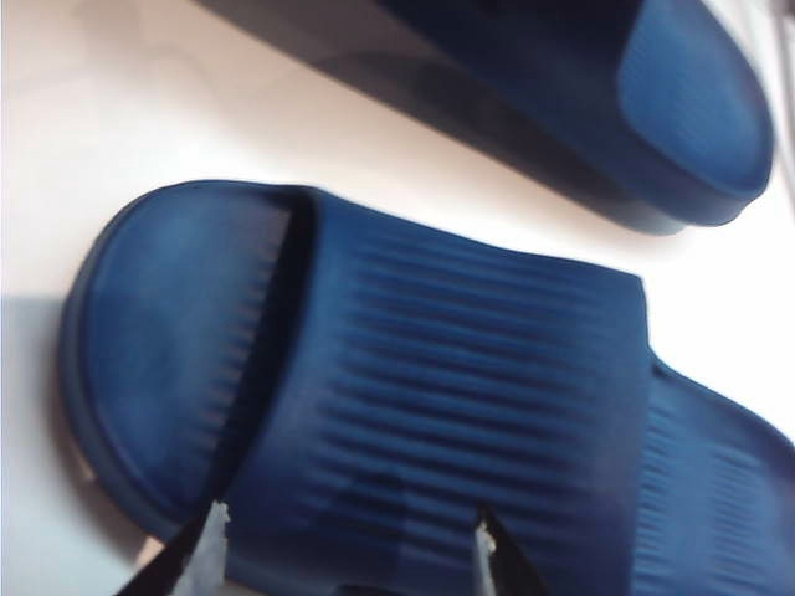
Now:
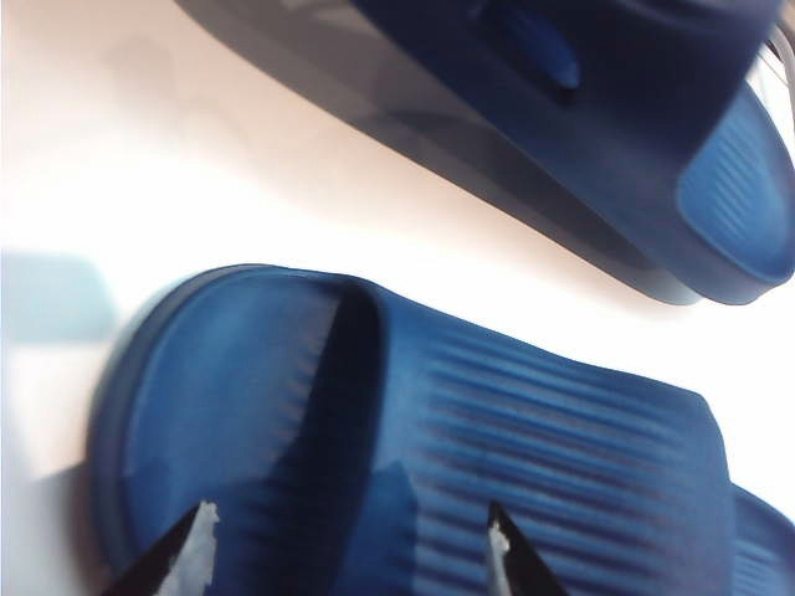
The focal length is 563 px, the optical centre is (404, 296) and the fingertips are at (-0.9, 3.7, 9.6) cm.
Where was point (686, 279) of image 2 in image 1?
[656, 203]
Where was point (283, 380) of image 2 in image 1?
[238, 285]
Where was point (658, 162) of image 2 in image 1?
[595, 63]
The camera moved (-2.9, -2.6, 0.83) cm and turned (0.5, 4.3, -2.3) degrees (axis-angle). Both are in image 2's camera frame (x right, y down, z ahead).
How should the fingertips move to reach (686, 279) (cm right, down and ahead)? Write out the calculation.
Same point in image 1: (656, 203)
Lens distortion: small
With the camera's turn undone = (656, 203) rotated by (-0.5, -4.3, 2.3) degrees = (610, 220)
Parallax in x = 610 - 686 = -76 px
Pixels from centre = 610 - 404 = 206 px
Depth = (focal length * move right - pixels from centre * move ahead) / parallax = (563 * (-2.9) - 206 * 0.83) / (-76) = (-1632.7 - 170.98) / (-76) = -1803.68 / (-76) = 23.7 cm
Right of the camera = (x - centre x) * depth / focal length = (686 - 404) * 23.7 / 563 = 11.9 cm
Down from the camera = (y - centre y) * depth / focal length = (279 - 296) * 23.7 / 563 = -0.7 cm
From the fingertips = (right, down, depth) - fingertips = (11.9, -0.7, 23.7) - (-0.9, 3.7, 9.6) = (12.8, -4.4, 14.1) cm
Would closing now pinch that exact spot? no
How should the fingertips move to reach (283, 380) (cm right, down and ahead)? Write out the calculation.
Same point in image 1: (238, 285)
Lens distortion: small
With the camera's turn undone = (238, 285) rotated by (-0.5, -4.3, 2.3) degrees = (191, 282)
Parallax in y = 282 - 380 = -98 px
Pixels from centre = 282 - 296 = -14 px
Depth = (focal length * move down - pixels from centre * move ahead) / parallax = (563 * (-2.6) - (-14) * 0.83) / (-98) = (-1463.8 - (-11.62)) / (-98) = -1452.18 / (-98) = 14.8 cm
Right of the camera = (x - centre x) * depth / focal length = (283 - 404) * 14.8 / 563 = -3.2 cm
Down from the camera = (y - centre y) * depth / focal length = (380 - 296) * 14.8 / 563 = 2.2 cm
From the fingertips = (right, down, depth) - fingertips = (-3.2, 2.2, 14.8) - (-0.9, 3.7, 9.6) = (-2.3, -1.5, 5.2) cm
Would closing now pinch that exact spot? no
